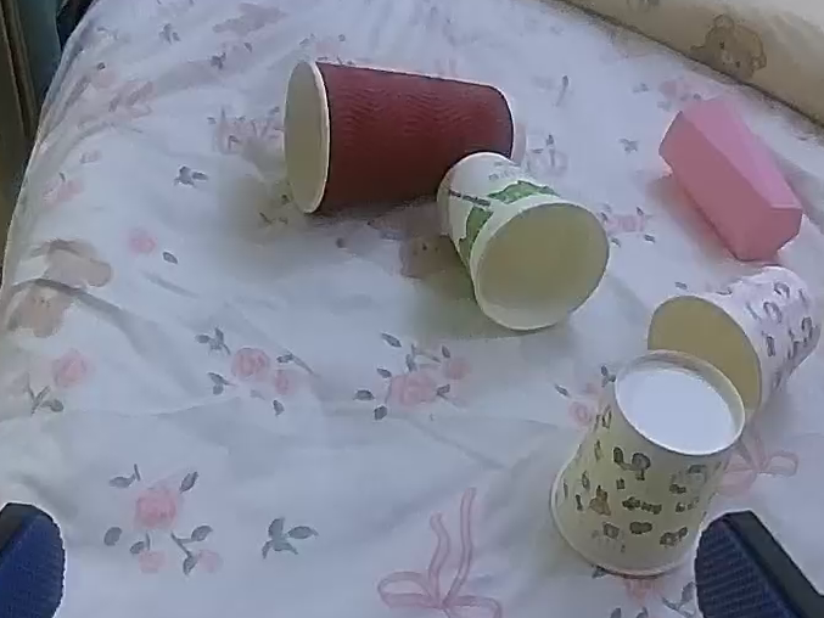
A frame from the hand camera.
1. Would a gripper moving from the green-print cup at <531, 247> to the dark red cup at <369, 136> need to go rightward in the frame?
no
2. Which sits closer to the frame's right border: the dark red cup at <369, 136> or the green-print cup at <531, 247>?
the green-print cup
